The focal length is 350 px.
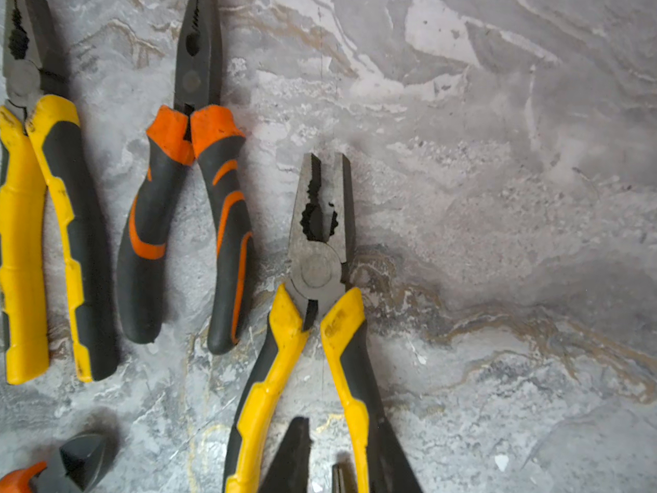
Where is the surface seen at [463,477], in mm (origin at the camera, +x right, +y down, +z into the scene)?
(54, 86, 139)

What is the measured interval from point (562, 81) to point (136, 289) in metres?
0.190

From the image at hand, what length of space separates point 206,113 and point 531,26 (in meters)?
0.132

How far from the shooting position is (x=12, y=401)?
0.193 m

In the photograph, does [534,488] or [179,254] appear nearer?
[534,488]

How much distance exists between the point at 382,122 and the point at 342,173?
29 millimetres

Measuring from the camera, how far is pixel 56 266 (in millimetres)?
185

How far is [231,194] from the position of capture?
144mm

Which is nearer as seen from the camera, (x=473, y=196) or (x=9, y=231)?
(x=473, y=196)

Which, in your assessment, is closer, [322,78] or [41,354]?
[322,78]

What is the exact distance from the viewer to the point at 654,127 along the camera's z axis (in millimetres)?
121

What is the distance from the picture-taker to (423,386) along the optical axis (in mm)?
142

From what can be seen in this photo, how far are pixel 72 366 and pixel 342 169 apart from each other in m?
0.165

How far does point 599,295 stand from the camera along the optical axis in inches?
4.99

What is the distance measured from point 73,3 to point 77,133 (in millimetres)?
65

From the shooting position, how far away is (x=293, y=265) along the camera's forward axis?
13.9 centimetres

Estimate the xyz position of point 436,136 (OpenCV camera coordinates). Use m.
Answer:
(0.044, -0.042, 0.139)

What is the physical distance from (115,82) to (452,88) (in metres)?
0.160

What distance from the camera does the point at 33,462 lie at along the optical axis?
7.47 inches

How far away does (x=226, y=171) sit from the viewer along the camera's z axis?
0.475 feet

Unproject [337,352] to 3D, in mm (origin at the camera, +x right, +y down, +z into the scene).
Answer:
(4, 36, 130)
